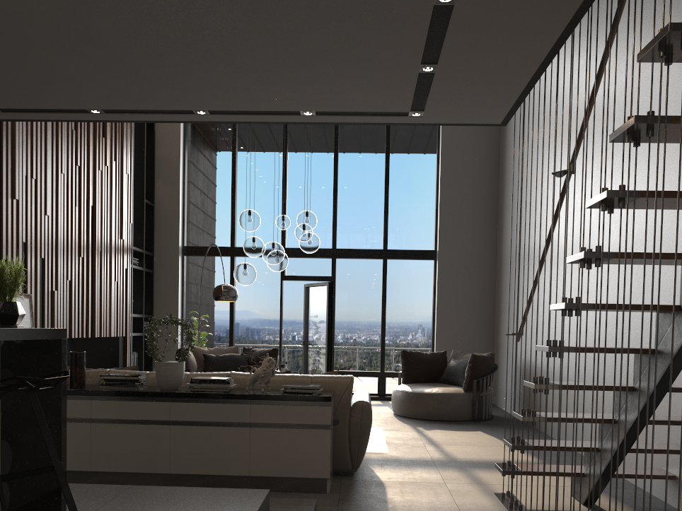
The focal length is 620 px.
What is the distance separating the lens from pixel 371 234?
10623mm

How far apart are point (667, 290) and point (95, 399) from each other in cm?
417

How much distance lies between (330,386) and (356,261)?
5957mm

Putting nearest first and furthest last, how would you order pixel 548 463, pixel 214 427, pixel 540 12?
1. pixel 540 12
2. pixel 214 427
3. pixel 548 463

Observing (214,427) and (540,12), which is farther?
(214,427)

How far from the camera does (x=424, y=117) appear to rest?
4.47 m

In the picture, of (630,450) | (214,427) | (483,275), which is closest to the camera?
(630,450)

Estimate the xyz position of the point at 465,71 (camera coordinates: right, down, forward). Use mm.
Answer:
(704, -1024, 3697)

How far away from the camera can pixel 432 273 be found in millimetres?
10508

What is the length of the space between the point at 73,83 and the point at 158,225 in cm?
666

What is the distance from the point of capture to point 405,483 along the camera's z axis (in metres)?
4.55

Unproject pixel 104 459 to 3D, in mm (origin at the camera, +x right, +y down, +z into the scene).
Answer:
(-1702, 1458, 4276)

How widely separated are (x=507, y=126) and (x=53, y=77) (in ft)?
24.6

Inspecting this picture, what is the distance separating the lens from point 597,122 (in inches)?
240

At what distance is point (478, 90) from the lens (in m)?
3.97

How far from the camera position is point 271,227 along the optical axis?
35.1ft

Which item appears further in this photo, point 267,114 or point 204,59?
point 267,114

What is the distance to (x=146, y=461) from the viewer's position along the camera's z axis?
14.0ft

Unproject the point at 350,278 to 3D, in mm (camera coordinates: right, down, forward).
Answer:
(162, 390, 10547)

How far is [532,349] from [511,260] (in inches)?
70.0

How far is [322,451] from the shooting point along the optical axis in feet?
13.9

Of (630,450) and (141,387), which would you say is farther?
(141,387)

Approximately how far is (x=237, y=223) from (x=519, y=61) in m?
7.67
